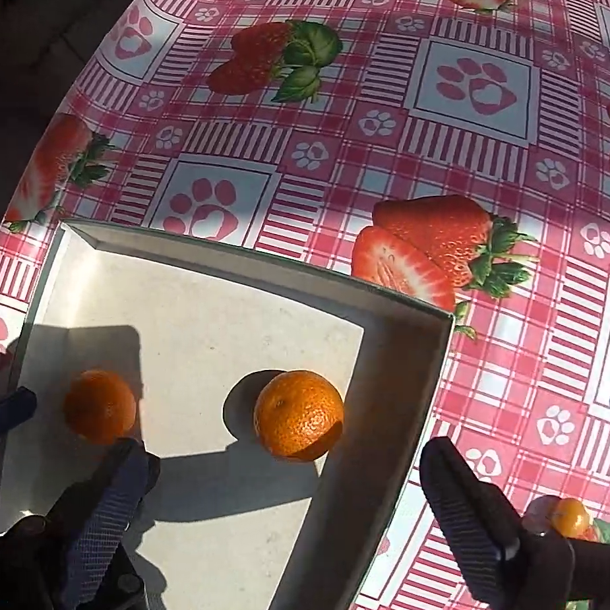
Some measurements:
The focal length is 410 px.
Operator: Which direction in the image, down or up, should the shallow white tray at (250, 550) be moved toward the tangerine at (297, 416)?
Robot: up
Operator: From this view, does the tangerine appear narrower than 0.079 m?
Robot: yes
